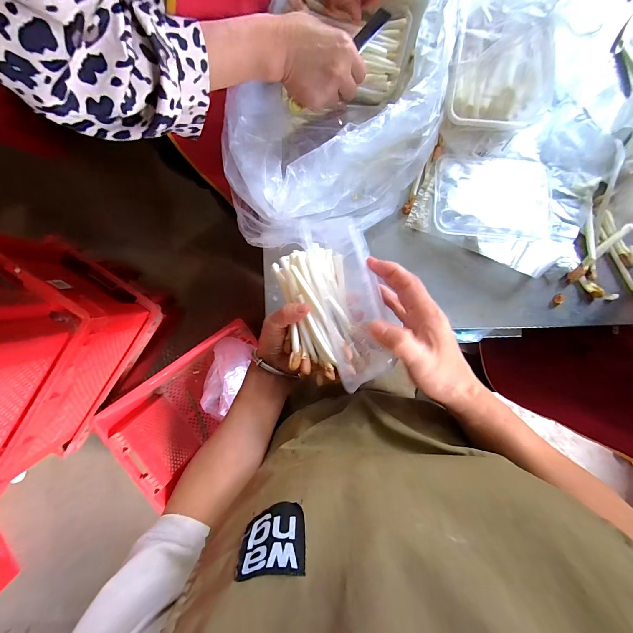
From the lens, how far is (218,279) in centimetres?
139.1

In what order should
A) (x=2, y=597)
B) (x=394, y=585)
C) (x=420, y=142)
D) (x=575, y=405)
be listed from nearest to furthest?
(x=394, y=585) < (x=420, y=142) < (x=575, y=405) < (x=2, y=597)

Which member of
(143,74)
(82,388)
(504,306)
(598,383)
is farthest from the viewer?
(82,388)

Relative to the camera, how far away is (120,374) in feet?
3.322

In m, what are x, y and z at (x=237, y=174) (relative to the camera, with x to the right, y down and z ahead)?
(-0.102, -0.184, 0.394)

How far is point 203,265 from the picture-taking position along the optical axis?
1.357 m

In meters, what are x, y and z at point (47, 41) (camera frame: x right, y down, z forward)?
(-0.198, -0.202, 0.224)

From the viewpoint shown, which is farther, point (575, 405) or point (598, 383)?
point (575, 405)

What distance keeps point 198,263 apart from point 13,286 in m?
0.727

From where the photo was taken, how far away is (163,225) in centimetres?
127.2

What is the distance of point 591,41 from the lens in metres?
0.432

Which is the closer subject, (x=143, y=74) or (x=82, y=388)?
(x=143, y=74)

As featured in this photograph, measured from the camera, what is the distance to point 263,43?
1.025 feet

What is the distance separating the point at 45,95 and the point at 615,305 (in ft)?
2.332

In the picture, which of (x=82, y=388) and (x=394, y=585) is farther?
(x=82, y=388)

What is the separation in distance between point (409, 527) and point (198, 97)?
16.50 inches

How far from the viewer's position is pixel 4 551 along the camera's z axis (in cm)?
135.7

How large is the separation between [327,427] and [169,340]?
1.253 metres

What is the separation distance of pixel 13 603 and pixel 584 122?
2616mm

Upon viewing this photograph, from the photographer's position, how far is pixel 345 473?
214 millimetres

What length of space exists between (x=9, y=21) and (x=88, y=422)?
1.146 m

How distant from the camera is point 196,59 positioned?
0.970 ft

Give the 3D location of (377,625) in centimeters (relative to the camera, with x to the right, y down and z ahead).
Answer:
(2.6, 13.5, 13.2)
